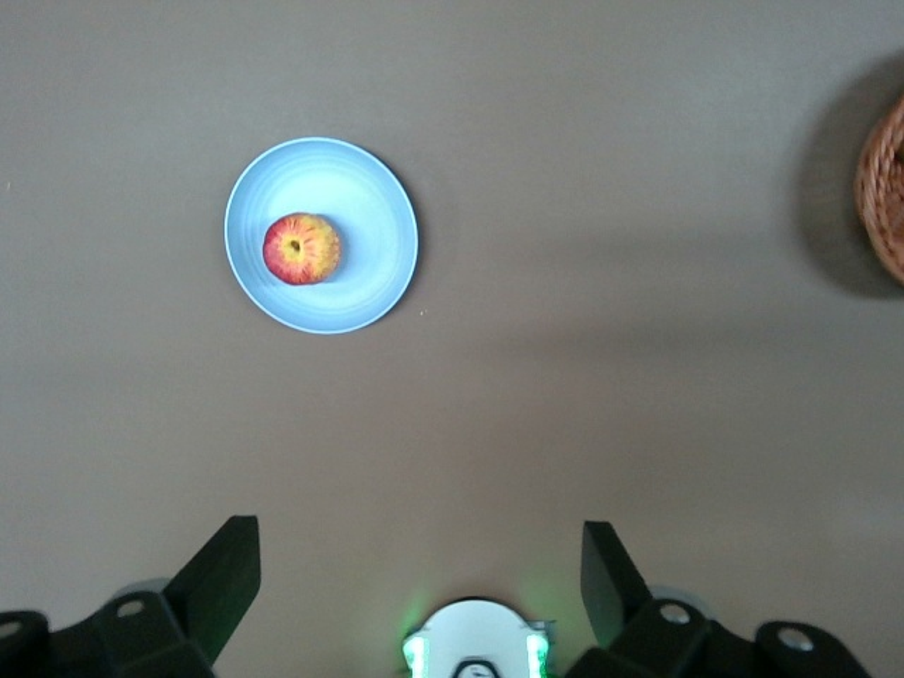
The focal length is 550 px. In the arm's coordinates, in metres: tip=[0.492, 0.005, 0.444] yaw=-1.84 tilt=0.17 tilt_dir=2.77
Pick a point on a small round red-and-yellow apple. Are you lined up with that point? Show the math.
Small round red-and-yellow apple: pixel (302, 247)
Spot straight below the gripper: (453, 297)
Offset right in the picture ≈ -0.141 m
Offset up in the picture ≈ 0.063 m
Picture right, in the arm's axes = (cos(yaw), sin(yaw)) = (cos(-1.84), sin(-1.84)) = (-0.266, -0.964)
Picture up, in the arm's axes = (-sin(yaw), cos(yaw)) = (0.964, -0.266)
Move = offset right * picture right + offset up * picture up = -0.141 * (-0.266, -0.964) + 0.063 * (0.964, -0.266) = (0.098, 0.119) m
Target = tip + move = (0.492, 0.005) + (0.098, 0.119) = (0.590, 0.124) m
Length of the move = sqrt(0.098^2 + 0.119^2) = 0.154 m
Lined up (within 0.02 m)? 0.154 >= 0.02, so no
